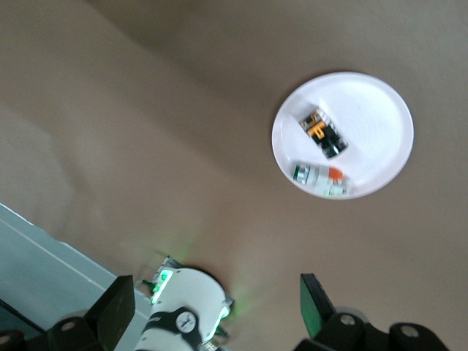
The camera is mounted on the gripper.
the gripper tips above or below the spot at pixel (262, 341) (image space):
above
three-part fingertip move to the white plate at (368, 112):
7.4 inches right, 4.7 inches up, 8.7 inches forward
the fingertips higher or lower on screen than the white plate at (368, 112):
lower
